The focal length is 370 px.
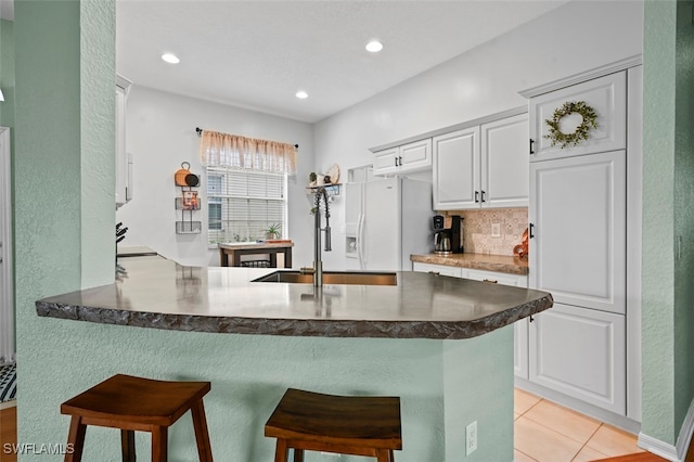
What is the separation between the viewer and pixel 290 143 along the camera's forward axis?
5629 mm

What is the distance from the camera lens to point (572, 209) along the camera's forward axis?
2436 mm

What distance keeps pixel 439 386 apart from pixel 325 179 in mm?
4327

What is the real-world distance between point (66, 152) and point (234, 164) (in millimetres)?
3794

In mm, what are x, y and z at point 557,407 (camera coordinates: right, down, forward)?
(1454, 1215, 2539)

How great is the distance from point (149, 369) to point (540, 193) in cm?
255

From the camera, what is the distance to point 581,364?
2.38 m

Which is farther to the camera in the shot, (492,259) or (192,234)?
(192,234)

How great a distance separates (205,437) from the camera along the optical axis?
1188 mm

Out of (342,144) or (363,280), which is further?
(342,144)

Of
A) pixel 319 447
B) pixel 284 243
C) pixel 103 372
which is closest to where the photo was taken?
pixel 319 447

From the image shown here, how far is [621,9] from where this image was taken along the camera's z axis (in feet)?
8.21

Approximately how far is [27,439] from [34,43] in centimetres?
148

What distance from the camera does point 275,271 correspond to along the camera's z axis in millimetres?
1918

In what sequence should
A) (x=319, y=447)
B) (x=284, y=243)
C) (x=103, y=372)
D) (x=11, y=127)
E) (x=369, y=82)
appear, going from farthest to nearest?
1. (x=284, y=243)
2. (x=369, y=82)
3. (x=11, y=127)
4. (x=103, y=372)
5. (x=319, y=447)

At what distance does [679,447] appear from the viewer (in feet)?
6.50

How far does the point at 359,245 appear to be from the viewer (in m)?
3.98

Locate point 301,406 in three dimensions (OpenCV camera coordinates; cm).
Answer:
(-14, 53, 111)

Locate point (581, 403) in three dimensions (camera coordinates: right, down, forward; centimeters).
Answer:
(156, 115, 244)

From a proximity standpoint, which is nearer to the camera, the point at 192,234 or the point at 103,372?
the point at 103,372

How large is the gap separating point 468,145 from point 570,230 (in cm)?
125

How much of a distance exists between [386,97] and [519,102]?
1.78 metres

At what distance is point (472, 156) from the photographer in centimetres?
333
